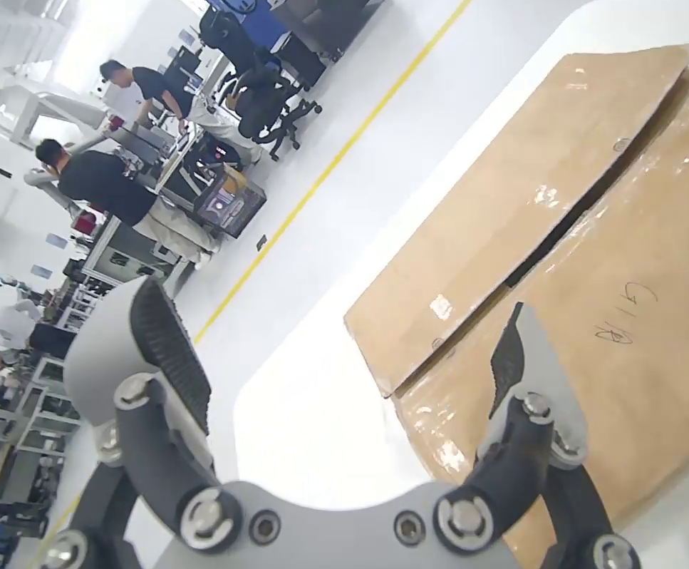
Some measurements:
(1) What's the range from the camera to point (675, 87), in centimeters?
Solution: It's roughly 21.2 centimeters from the lens.
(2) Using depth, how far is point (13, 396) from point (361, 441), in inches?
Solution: I get 222.0 inches.
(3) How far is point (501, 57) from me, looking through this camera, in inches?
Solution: About 63.4 inches from the camera.
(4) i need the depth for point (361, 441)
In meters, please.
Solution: 0.461 meters, roughly.
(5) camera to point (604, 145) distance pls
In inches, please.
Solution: It's 9.1 inches away.
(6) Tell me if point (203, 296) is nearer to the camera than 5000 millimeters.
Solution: Yes
